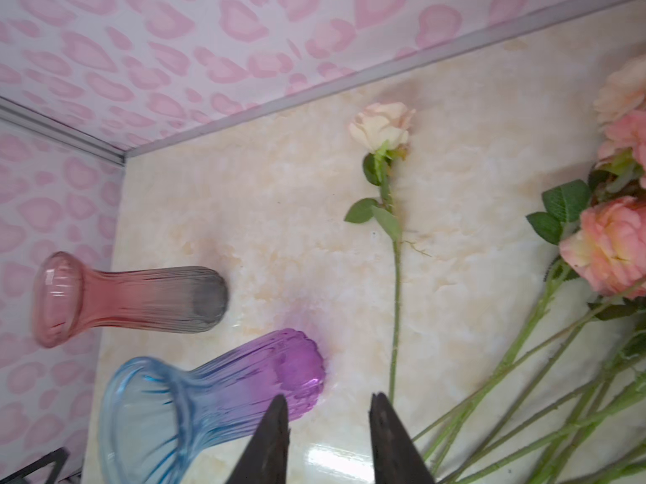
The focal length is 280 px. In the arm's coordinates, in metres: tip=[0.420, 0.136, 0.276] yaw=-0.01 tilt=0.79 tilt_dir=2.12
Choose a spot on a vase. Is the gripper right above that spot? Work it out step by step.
Vase: at (146, 456)
Spot straight below the gripper: (432, 334)
Error right in the image ≈ -0.199 m
Error up in the image ≈ -0.081 m
Image right, in the arm's axes = (cos(yaw), sin(yaw)) = (cos(-0.01), sin(-0.01)) = (1.000, -0.010)
Image up, in the arm's axes = (-sin(yaw), cos(yaw)) = (0.010, 1.000)
Move = error right × image right + error up × image up = -0.199 × (1.000, -0.010) + (-0.081) × (0.010, 1.000) = (-0.200, -0.079) m
Target = tip + move = (0.420, 0.136) + (-0.200, -0.079) = (0.220, 0.057) m
Distance to move = √((-0.200)² + (-0.079)²) = 0.215 m
Lined up (within 0.02 m)? 0.215 ≥ 0.02, so no
